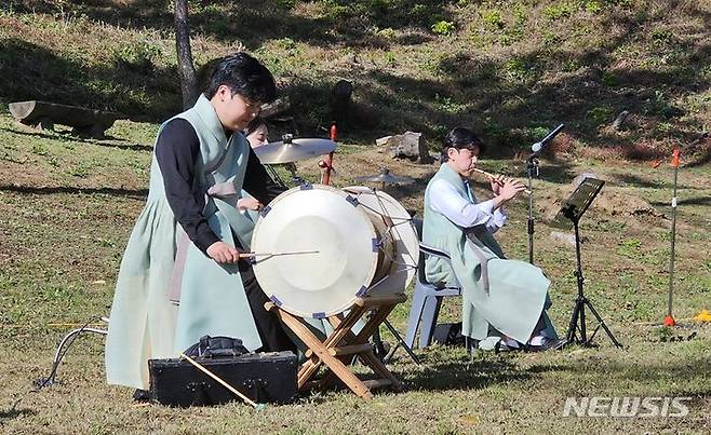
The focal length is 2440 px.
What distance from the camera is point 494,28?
240ft

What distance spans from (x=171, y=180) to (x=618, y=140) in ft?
149

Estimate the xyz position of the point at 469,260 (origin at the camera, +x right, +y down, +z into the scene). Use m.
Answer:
(0.77, 0.29, 16.59)

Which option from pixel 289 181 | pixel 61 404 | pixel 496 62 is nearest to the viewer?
pixel 61 404

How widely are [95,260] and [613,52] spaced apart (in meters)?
44.5

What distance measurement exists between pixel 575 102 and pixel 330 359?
167ft

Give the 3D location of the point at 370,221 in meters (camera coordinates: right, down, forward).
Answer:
(0.07, 0.02, 11.57)

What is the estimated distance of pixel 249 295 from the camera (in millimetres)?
11742

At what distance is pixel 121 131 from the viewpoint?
42.9 meters

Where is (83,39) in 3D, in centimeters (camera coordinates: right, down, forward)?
(-601, -394, 5403)

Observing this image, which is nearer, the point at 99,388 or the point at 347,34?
the point at 99,388

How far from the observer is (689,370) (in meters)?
13.9

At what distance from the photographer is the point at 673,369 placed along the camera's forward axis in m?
14.0

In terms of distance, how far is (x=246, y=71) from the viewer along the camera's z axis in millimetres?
11180

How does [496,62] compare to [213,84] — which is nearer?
[213,84]

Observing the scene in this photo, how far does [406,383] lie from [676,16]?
60704 millimetres

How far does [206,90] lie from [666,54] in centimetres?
5650

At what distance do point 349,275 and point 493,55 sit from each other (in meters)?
58.1

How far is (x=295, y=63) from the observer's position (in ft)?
207

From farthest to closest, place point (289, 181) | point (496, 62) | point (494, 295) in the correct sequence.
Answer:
point (496, 62) > point (289, 181) > point (494, 295)

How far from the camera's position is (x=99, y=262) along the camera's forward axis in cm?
2466

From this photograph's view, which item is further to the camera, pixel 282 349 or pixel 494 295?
pixel 494 295

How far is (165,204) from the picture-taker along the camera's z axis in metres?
11.5
